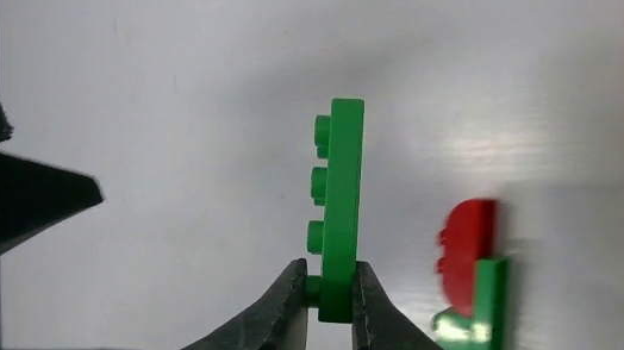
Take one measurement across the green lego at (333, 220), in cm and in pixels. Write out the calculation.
Actual size: about 6.2 cm
Opposite edges: (328, 322), (339, 99)
Size in the image = sqrt((339 - 328)^2 + (322 - 99)^2) = 223 px
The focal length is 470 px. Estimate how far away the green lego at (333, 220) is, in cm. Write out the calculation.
Depth = focal length * actual size / size in the image = 470 * 6.2 / 223 = 13.1 cm
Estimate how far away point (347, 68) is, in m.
0.31
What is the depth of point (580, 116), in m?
0.24
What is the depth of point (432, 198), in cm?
28.3
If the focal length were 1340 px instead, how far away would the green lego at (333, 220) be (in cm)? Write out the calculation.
Depth = focal length * actual size / size in the image = 1340 * 6.2 / 223 = 37.3 cm
